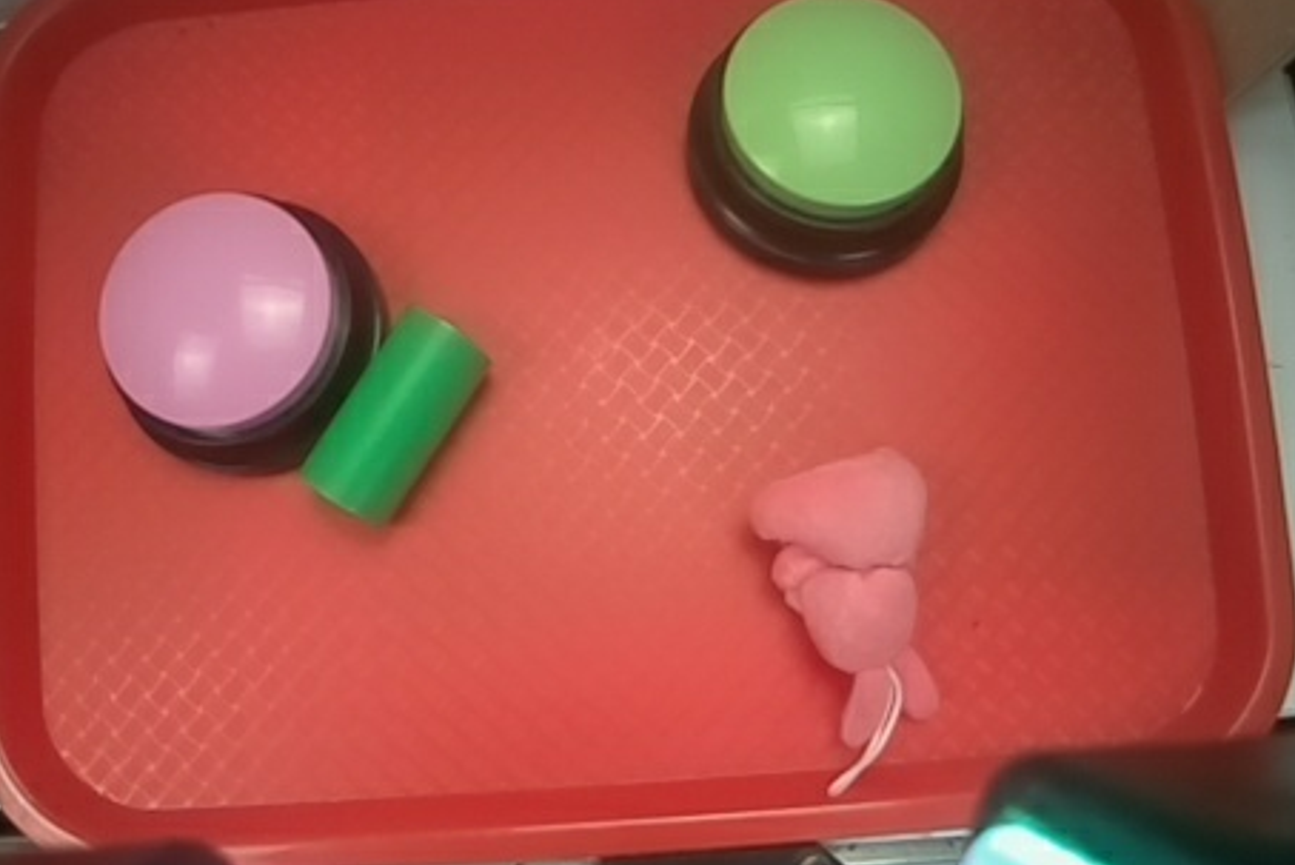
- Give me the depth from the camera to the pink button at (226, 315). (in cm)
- 26.2 cm
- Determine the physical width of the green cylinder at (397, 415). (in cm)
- 2.9 cm
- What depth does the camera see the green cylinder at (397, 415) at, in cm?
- 26.9 cm
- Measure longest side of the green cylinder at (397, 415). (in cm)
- 6.2 cm
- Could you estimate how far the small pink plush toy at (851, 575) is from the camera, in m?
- 0.266 m
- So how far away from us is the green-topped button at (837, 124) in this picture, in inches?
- 10.8 in
